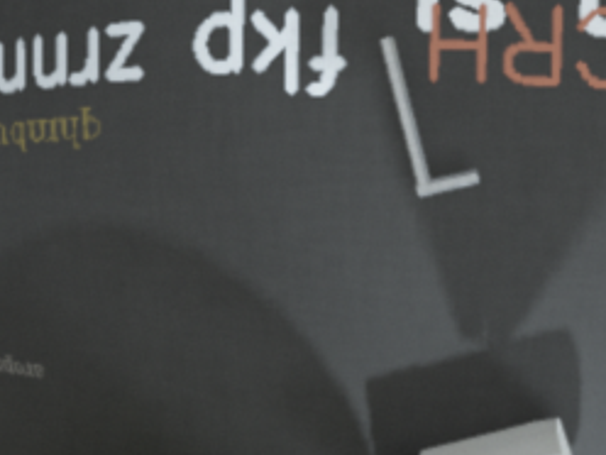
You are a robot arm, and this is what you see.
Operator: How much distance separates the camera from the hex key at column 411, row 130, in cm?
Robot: 14.8 cm or so.
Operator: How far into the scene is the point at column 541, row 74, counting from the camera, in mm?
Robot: Estimated at 139 mm.
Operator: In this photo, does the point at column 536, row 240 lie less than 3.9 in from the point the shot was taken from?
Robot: No
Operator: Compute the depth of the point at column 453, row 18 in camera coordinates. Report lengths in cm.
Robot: I'd estimate 14.3 cm.
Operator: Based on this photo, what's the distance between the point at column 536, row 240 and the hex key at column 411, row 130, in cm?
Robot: Approximately 3.8 cm.
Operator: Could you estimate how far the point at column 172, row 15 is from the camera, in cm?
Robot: That's 16.4 cm.
